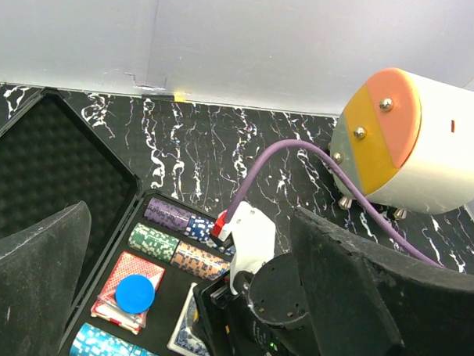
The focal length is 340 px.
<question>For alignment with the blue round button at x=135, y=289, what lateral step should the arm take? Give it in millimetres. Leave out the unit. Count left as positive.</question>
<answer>71</answer>
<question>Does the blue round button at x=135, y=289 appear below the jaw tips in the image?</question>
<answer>yes</answer>
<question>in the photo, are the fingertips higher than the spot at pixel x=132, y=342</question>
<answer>yes</answer>
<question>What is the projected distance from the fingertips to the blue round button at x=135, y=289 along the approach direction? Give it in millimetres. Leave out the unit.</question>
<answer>79</answer>
